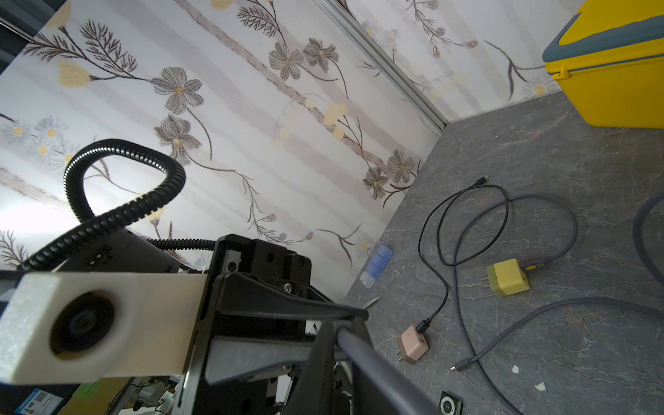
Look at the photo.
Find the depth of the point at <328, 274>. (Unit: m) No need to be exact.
0.79 metres
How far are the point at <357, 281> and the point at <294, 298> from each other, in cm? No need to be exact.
63 centimetres
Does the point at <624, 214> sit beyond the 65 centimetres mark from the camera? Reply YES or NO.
NO
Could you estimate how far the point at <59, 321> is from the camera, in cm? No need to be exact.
9 centimetres
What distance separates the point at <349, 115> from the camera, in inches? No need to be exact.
30 inches
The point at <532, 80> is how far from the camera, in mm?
544 millimetres
